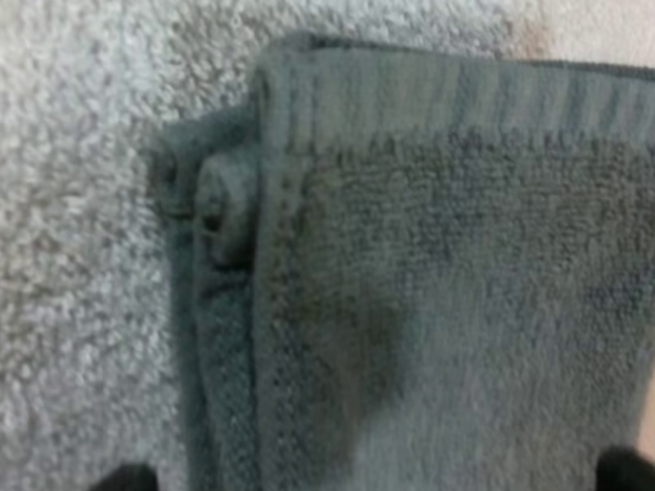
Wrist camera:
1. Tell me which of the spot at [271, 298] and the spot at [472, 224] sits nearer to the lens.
spot at [271, 298]
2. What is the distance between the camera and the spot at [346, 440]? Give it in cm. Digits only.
12
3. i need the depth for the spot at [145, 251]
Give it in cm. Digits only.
12
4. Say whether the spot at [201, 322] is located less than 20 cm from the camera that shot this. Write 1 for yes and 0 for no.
1
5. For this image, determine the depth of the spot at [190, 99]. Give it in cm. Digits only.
12
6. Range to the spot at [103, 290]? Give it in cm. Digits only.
11
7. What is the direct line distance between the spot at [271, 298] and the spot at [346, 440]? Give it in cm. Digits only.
3
